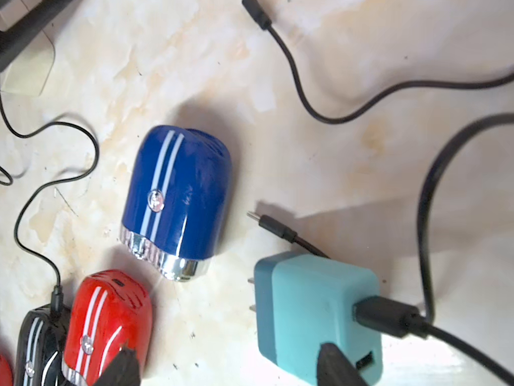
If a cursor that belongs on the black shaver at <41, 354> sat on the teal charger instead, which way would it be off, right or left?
right

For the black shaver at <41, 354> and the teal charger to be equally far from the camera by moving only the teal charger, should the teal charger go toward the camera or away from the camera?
away from the camera

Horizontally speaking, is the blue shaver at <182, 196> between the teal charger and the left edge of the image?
yes

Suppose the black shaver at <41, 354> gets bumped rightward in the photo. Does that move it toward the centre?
yes

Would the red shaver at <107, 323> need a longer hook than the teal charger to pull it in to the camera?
yes

